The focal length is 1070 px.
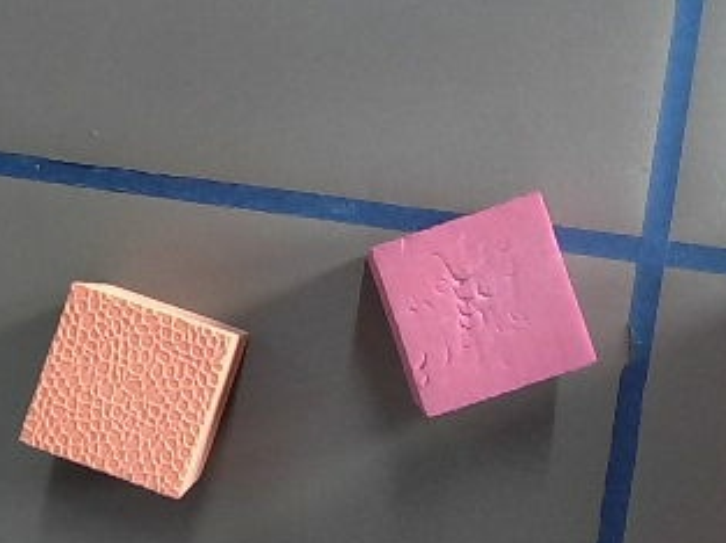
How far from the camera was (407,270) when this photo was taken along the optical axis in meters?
0.368

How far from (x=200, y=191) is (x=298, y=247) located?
45mm

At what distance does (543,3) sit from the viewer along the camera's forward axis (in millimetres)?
431

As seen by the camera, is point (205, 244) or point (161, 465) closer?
point (161, 465)

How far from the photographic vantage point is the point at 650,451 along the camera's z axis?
0.426 metres

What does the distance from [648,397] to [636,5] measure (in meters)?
0.151

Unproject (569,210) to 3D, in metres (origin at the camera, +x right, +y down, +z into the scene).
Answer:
(0.079, -0.024, 0.428)

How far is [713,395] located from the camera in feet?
1.402

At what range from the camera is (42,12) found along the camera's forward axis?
0.426 meters

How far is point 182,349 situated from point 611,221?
176 millimetres

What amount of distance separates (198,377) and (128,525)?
0.312 ft

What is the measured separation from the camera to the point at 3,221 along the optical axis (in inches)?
16.67

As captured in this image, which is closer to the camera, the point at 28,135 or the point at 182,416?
the point at 182,416

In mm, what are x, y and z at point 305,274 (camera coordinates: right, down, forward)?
(-23, 1, 425)

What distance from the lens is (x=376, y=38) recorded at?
42.9 cm

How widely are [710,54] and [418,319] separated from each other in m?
0.164

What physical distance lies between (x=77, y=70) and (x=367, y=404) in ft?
0.583

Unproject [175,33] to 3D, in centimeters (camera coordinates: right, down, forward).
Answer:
(-7.5, -9.6, 42.7)

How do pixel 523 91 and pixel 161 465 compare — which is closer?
pixel 161 465

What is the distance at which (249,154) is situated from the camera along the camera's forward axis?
1.399ft

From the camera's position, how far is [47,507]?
0.420m
